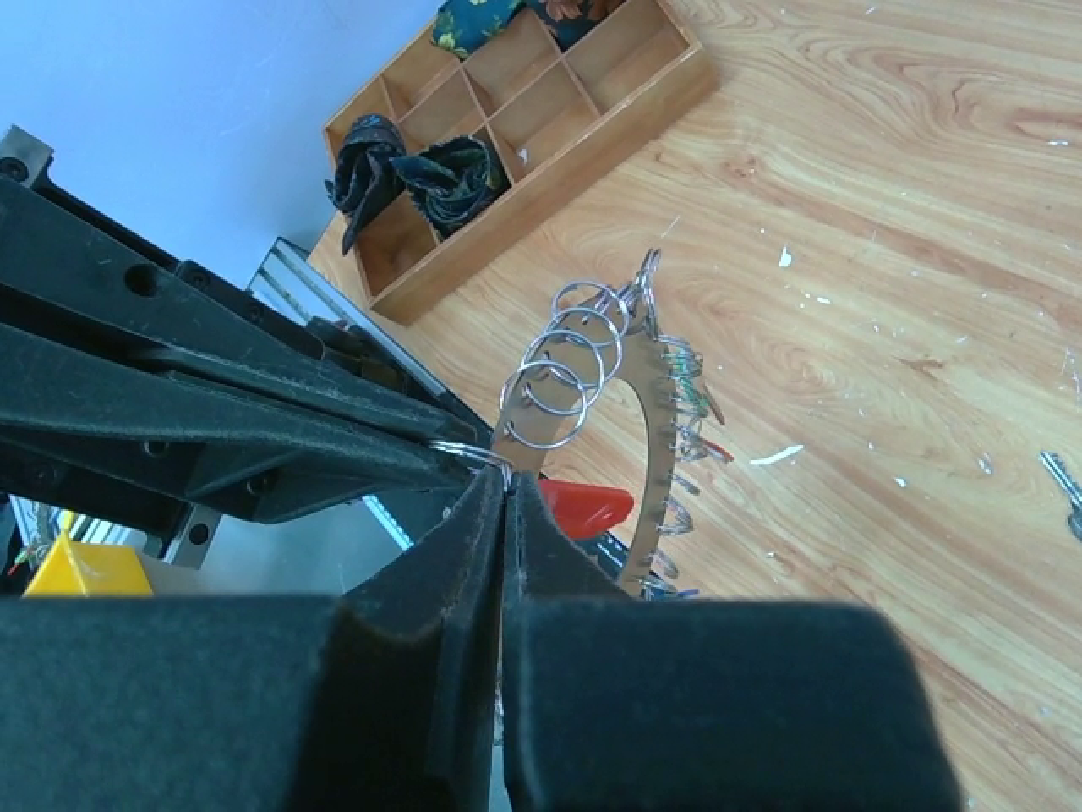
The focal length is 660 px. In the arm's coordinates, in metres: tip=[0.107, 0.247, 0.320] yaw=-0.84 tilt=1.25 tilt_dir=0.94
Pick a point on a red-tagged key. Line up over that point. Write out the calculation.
Red-tagged key: at (587, 511)
Where the gripper would land: (591, 513)
Gap right in the picture: about 0.000 m
Gap up in the picture: about 0.000 m
Picture right, in the arm's axes = (cos(yaw), sin(yaw)) = (cos(-0.84), sin(-0.84)) = (0.667, -0.745)
Picture up, in the arm's axes = (-sin(yaw), cos(yaw)) = (0.745, 0.667)
Move = gap right * picture right + gap up * picture up = 0.000 * (0.667, -0.745) + 0.000 * (0.745, 0.667) = (0.000, 0.000) m
Goal = tip + move = (0.107, 0.247) + (0.000, 0.000) = (0.107, 0.247) m
Distance to move = sqrt(0.000^2 + 0.000^2) = 0.000 m
Lined up to begin with (within 0.02 m)? 0.000 < 0.02, so yes
